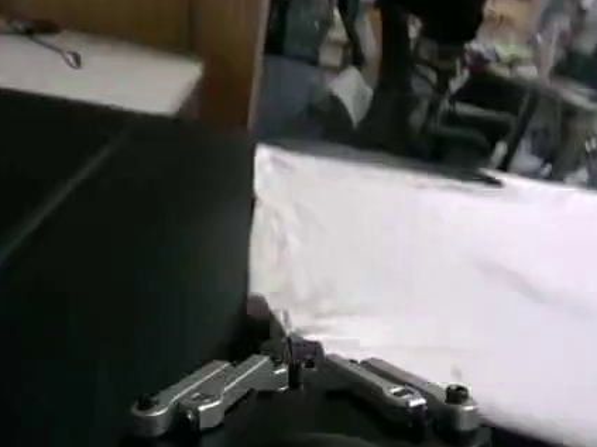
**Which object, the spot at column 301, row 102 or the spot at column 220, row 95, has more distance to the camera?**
The spot at column 301, row 102 is farther.

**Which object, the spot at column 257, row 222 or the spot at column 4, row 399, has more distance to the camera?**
The spot at column 257, row 222 is farther.

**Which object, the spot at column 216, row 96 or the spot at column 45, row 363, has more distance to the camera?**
The spot at column 216, row 96 is farther.

